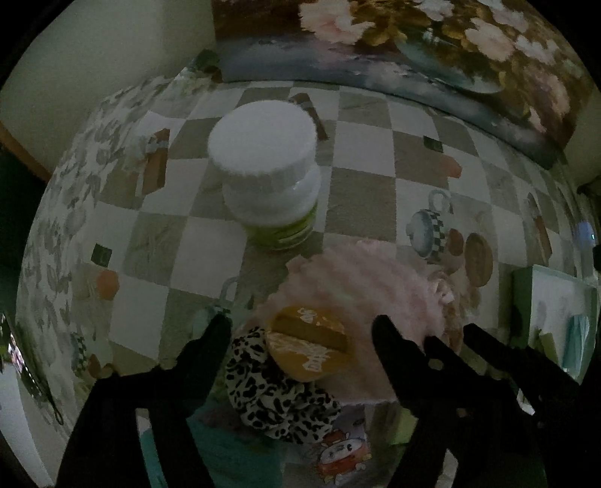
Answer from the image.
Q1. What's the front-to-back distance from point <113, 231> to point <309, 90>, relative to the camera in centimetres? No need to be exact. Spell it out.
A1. Five centimetres

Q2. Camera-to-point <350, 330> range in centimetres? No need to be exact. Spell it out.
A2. Fourteen centimetres

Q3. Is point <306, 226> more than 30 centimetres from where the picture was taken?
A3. No

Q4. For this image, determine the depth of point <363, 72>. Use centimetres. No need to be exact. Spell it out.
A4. Twenty-two centimetres

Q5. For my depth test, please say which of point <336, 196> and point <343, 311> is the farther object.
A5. Point <336, 196>

